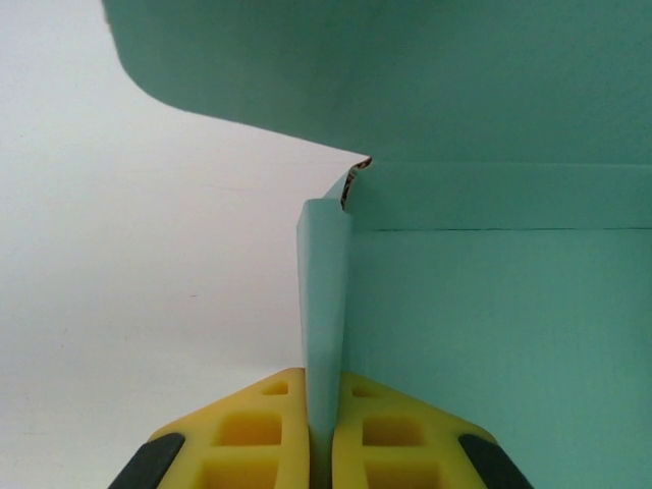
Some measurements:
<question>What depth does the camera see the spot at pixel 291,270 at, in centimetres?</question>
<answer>23.8 centimeters, roughly.</answer>
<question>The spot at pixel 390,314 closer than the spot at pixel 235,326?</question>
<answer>Yes.</answer>
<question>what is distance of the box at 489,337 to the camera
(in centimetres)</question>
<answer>Approximately 15.1 centimeters.</answer>
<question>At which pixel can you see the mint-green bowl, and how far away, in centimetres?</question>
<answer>I don't see the mint-green bowl anywhere in the frame.</answer>
